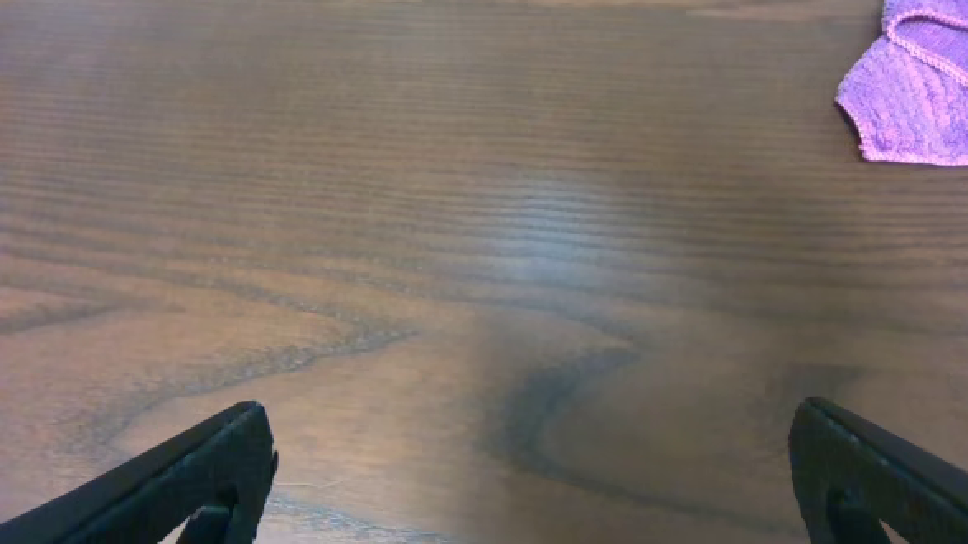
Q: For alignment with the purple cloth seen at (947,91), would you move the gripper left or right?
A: right
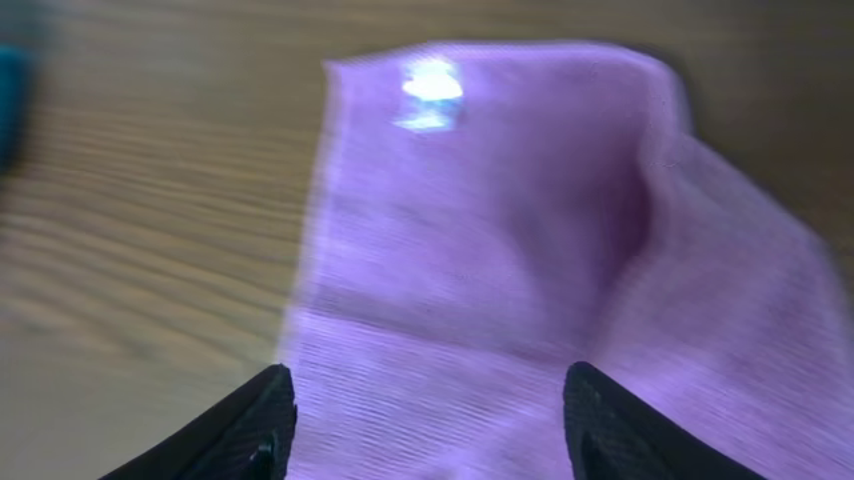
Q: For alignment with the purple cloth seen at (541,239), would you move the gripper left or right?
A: right
